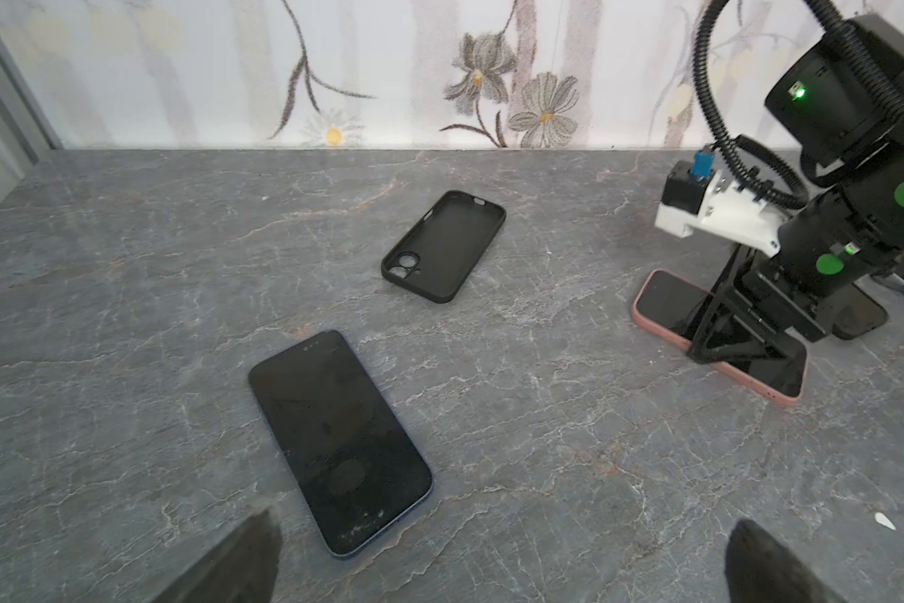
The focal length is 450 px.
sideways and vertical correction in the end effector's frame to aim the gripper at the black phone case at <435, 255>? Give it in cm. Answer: Left by 5.9 cm, down by 8.6 cm
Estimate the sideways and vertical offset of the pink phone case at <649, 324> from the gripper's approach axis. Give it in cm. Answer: Right by 13.9 cm, down by 12.8 cm
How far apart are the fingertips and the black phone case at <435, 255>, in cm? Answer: 35.5 cm
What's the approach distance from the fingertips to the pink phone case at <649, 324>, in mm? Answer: 285 mm
